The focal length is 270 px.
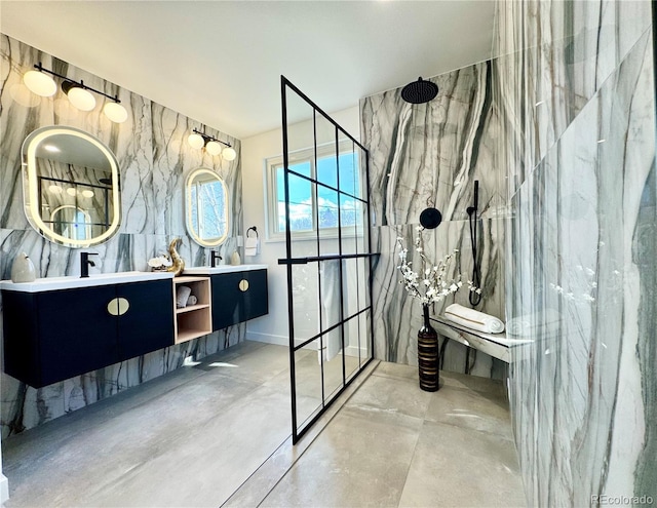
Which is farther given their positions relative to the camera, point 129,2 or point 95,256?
point 95,256

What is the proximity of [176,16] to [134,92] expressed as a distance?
3.62ft

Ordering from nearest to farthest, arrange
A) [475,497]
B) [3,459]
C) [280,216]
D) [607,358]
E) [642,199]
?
[642,199], [607,358], [475,497], [3,459], [280,216]

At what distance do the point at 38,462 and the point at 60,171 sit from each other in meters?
1.88

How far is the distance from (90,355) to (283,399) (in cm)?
129

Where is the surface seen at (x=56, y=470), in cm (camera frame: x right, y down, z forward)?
(-143, 114, 141)

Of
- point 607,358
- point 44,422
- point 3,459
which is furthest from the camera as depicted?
point 44,422

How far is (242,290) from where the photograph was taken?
9.49ft

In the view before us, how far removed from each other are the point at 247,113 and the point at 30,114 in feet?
5.39

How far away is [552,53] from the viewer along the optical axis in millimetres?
623

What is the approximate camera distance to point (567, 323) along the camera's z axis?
0.57m

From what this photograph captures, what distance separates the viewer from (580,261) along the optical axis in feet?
1.64

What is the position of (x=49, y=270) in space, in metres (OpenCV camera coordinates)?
(-1.97, 0.12, 1.90)

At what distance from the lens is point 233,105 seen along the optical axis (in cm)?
267

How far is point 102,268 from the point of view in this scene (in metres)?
2.17

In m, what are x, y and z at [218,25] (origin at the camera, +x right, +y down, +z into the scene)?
(-0.71, -1.47, 1.73)

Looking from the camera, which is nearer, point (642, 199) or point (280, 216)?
point (642, 199)

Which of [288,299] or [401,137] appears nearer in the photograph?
[288,299]

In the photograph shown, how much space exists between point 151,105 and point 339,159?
74.5 inches

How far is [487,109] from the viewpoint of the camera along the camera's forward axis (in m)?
2.18

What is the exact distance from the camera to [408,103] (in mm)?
2463

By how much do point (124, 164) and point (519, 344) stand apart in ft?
10.2

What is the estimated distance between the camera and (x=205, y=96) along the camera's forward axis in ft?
8.25
